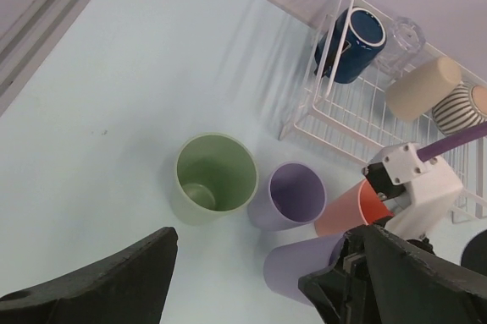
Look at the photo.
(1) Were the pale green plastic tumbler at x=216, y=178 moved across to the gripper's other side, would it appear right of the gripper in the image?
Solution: Yes.
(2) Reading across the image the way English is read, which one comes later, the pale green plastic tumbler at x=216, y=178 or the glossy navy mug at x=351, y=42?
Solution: The glossy navy mug.
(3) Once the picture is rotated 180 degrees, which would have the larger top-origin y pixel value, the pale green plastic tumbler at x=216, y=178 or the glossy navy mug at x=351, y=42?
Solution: The glossy navy mug.
